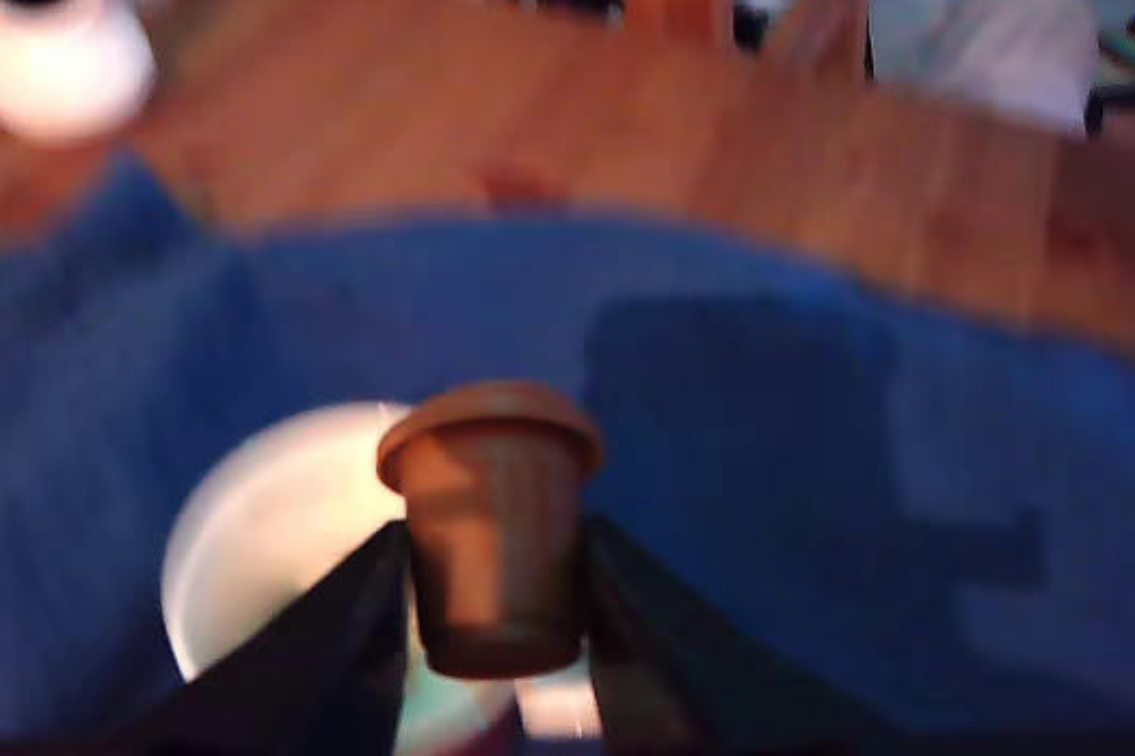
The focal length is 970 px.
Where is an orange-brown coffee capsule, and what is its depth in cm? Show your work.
Pixel: (491, 519)
Opposite edges: (470, 386), (546, 672)
Span in pixels = √((546 - 470)² + (672 - 386)²) = 296 px
Actual span ≈ 3.4 cm
Distance = focal length × actual span / span in pixels = 970 × 3.4 / 296 = 11.1 cm
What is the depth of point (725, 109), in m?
0.468
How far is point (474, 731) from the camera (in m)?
0.193
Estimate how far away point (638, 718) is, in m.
0.097
